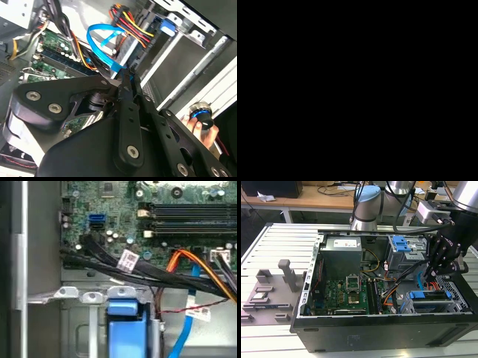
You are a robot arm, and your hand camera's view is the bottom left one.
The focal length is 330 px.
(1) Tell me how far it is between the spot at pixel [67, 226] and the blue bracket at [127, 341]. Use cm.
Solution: 18
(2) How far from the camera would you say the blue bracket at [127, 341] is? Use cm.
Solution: 20
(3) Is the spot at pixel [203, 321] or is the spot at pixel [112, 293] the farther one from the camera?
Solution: spot at pixel [203, 321]
